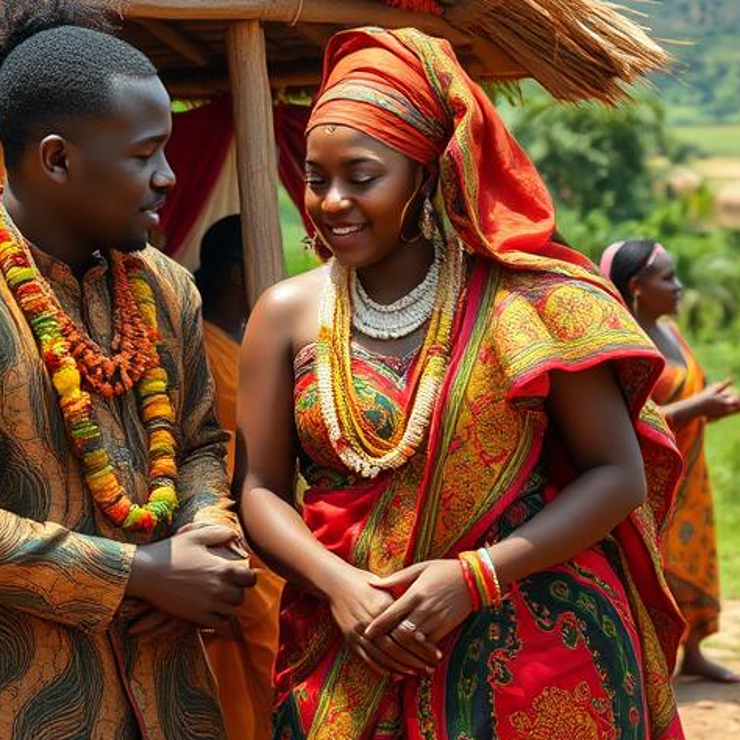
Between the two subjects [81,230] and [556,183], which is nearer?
[81,230]

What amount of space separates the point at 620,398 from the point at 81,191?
1047 mm

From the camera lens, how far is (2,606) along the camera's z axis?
3.29 metres

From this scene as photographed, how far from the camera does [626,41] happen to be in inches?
239

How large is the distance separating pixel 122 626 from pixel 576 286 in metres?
1.03

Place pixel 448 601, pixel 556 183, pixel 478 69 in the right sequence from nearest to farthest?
pixel 448 601 → pixel 478 69 → pixel 556 183

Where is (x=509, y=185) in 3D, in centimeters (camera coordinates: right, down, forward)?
(25, -34, 344)

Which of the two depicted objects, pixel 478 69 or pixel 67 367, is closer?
pixel 67 367

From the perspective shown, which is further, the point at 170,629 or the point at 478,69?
the point at 478,69

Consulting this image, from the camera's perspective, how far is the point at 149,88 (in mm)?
3351

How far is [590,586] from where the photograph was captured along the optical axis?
3444mm

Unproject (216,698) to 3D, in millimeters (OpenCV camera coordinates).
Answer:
(-291, 622, 3532)

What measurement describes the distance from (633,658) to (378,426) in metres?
0.64

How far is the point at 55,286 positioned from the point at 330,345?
52cm

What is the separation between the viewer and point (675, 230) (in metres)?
25.7

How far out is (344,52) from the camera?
3.50 m

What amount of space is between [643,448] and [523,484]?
17.6 inches

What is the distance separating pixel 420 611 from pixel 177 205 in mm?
4402

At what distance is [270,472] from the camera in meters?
3.50

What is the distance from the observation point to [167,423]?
3566 millimetres

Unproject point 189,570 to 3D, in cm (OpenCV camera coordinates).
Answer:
(-32, 35, 330)

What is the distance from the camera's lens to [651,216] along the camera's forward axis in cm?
2575

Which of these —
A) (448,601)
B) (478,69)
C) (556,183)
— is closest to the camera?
(448,601)
